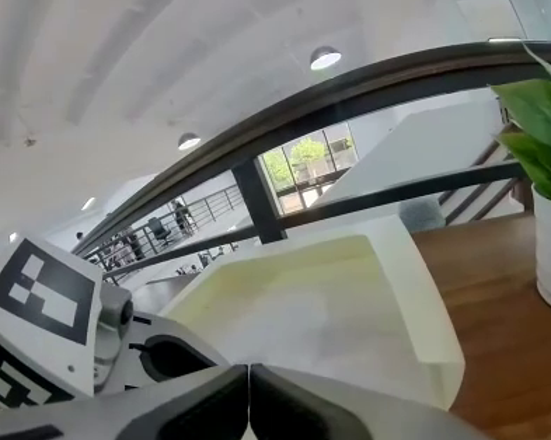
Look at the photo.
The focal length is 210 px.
Could you estimate how far the point at (173,398) is from the camera? I need it in centimetres.
Answer: 5.0 cm.
the depth at the point at (142,93)? I need it in centimetres.
Answer: 352.1 cm.
how far away is the point at (237,311) from the camera in this shot
I need it in centimetres.
Answer: 28.0 cm.
Does the point at (354,104) appear closer to the camera than the point at (198,342) in this picture? Reply YES or NO.
Answer: NO.
Is it the point at (268,126) or the point at (79,108) that's closer to the camera?
Answer: The point at (268,126).
Roughly how far is the point at (142,93) from the point at (198,342) in the actual scene? I need it in centimetres.
Answer: 496.5 cm.
Straight-line distance, the point at (79,108) to the point at (173,398)? I need it in centimetres.
Answer: 490.4 cm.
